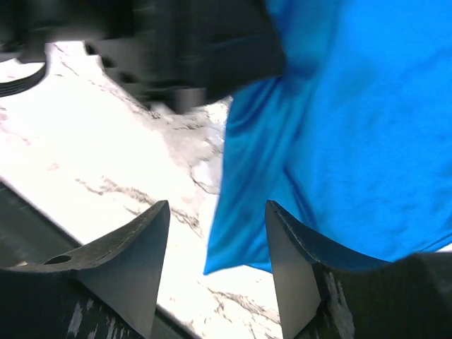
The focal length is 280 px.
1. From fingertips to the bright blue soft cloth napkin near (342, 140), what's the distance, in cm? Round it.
10 cm
